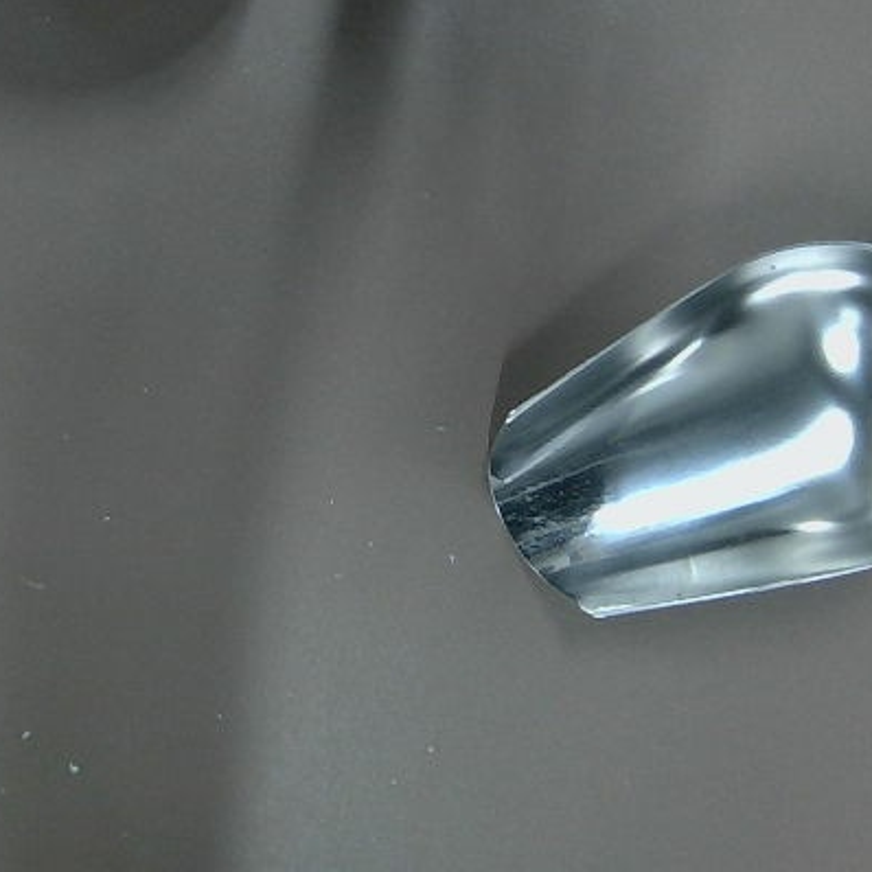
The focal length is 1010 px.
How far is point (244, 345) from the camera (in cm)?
33.6
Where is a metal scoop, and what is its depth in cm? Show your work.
Location: (798, 423)
Opposite edges: (731, 271), (794, 584)
Apparent span = √((794 - 731)² + (584 - 271)²) = 319 px
Actual span ≈ 9.6 cm
Distance from the camera = focal length × actual span / apparent span = 1010 × 9.6 / 319 = 30.4 cm
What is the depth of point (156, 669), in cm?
33.5
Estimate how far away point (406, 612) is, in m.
0.334
